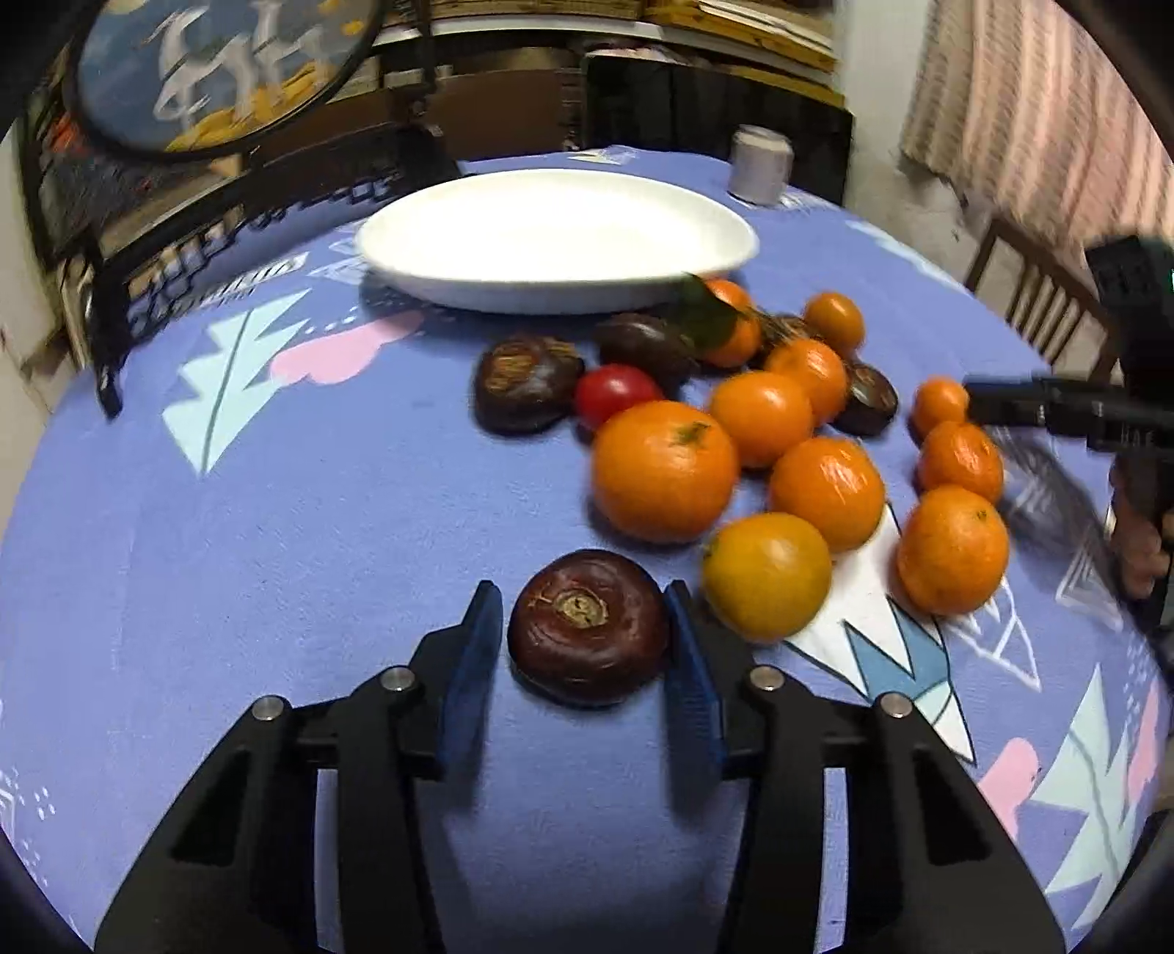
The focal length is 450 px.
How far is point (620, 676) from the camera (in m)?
0.097
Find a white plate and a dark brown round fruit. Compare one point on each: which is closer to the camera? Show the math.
White plate: at (527, 240), depth ≈ 28.0 cm
Dark brown round fruit: at (588, 624), depth ≈ 10.2 cm
Compare the depths: 10.2 < 28.0
Answer: dark brown round fruit
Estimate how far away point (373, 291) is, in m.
0.246
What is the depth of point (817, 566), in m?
0.101
